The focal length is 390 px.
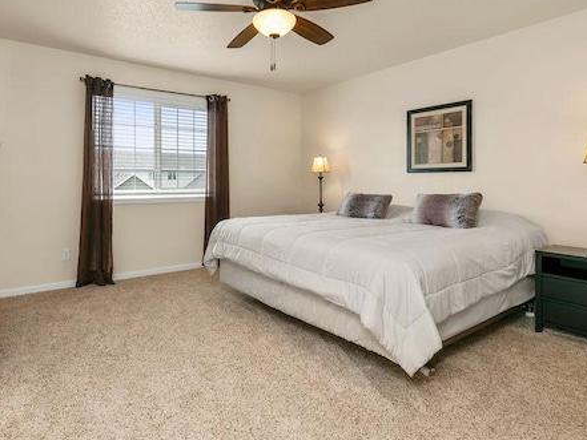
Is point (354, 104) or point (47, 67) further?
point (354, 104)

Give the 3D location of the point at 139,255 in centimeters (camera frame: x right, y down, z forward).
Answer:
(-179, 42, 436)

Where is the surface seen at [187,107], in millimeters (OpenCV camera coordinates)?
(-1291, -1356, 4654)

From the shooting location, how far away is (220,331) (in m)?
2.76

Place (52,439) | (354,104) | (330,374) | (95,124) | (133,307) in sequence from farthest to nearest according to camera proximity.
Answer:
(354,104)
(95,124)
(133,307)
(330,374)
(52,439)

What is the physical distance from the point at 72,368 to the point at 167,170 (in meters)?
2.84

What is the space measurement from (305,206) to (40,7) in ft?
12.6

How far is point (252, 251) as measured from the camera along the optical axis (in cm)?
301

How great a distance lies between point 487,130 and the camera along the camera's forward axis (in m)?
3.71

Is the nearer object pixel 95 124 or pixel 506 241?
pixel 506 241

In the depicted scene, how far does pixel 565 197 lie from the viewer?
3241mm

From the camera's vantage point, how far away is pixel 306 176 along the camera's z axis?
5.76 m

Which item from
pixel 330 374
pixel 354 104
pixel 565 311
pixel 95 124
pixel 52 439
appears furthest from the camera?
pixel 354 104

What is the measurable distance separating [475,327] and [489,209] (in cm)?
152

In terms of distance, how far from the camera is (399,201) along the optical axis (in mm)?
4428

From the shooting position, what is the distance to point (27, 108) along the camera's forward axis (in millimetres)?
3632

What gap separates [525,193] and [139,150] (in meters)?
3.90

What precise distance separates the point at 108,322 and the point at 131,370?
0.91 m

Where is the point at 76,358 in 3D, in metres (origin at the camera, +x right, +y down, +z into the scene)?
(-1.33, 0.85, 2.27)

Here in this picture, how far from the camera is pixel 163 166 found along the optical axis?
4.54 m

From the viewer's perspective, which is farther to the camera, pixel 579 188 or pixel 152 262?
pixel 152 262

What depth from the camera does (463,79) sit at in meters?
3.86

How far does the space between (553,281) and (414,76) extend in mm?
2507
